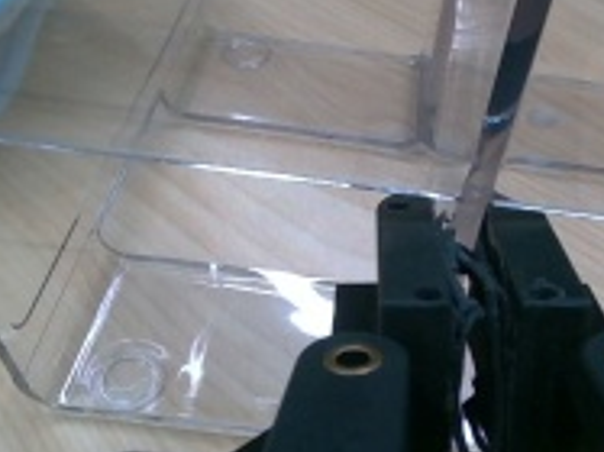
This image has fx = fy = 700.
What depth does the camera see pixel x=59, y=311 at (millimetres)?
176 mm.
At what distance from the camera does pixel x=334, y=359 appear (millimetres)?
71 mm.
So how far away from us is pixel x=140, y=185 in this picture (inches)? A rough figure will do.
8 in.
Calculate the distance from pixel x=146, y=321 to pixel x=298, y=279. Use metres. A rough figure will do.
0.04 m.
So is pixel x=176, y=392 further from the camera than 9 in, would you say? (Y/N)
N.
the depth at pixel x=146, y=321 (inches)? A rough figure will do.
7 in.
